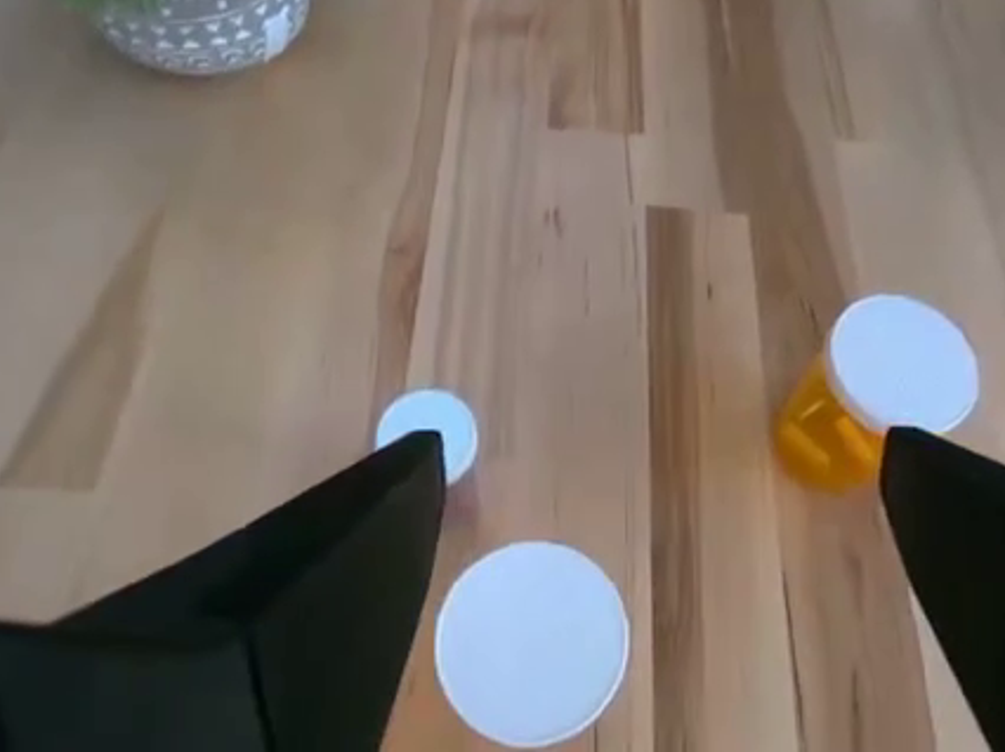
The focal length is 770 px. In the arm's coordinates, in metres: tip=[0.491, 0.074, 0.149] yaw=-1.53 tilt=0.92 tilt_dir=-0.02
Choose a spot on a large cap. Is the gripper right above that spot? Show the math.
Large cap: at (534, 640)
Going straight down, the gripper lands at: (617, 597)
Gap right in the picture ≈ -0.019 m
Gap up in the picture ≈ -0.010 m
Picture right, in the arm's axes = (cos(yaw), sin(yaw)) = (cos(-1.53), sin(-1.53)) = (0.041, -0.999)
Picture up, in the arm's axes = (-sin(yaw), cos(yaw)) = (0.999, 0.041)
Move = gap right × picture right + gap up × picture up = -0.019 × (0.041, -0.999) + (-0.010) × (0.999, 0.041) = (-0.011, 0.019) m
New position = tip + move = (0.491, 0.074) + (-0.011, 0.019) = (0.480, 0.093) m
Distance to move = √((-0.011)² + 0.019²) = 0.022 m
Lined up (within 0.02 m)? 0.022 ≥ 0.02, so no
